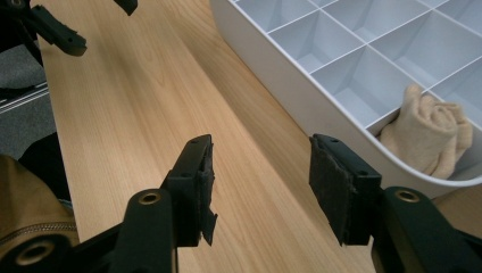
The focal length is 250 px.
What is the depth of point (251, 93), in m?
0.269
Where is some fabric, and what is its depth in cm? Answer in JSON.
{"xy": [35, 216], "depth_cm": 25.4}
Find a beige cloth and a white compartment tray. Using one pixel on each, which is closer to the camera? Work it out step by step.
Beige cloth: at (428, 137), depth ≈ 15.0 cm
White compartment tray: at (360, 71), depth ≈ 23.1 cm
Comparison: 15.0 < 23.1
Closer: beige cloth
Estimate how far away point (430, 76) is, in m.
0.255
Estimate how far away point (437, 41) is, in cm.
23.5
